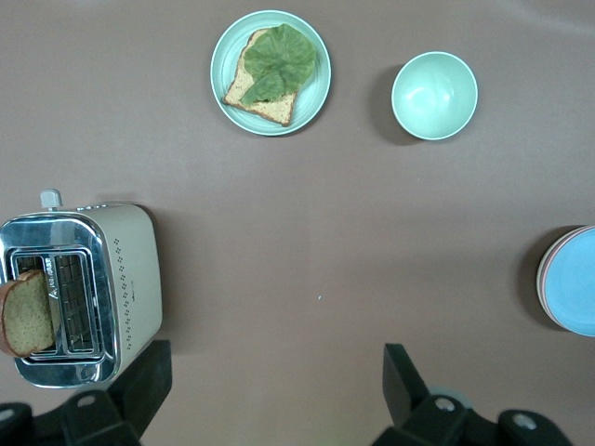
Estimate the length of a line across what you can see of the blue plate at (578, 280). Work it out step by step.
Actual size: about 16.5 cm
Edges: (565, 234), (565, 328)
Size in pixels = 328 - 234 = 94 px
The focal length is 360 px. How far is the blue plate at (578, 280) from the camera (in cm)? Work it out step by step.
Depth = focal length * actual size / size in pixels = 360 * 16.5 / 94 = 63.2 cm
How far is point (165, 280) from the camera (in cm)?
66.5
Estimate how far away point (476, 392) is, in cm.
68.4
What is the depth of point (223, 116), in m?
0.626
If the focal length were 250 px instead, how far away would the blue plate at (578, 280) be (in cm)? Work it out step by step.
Depth = focal length * actual size / size in pixels = 250 * 16.5 / 94 = 43.9 cm
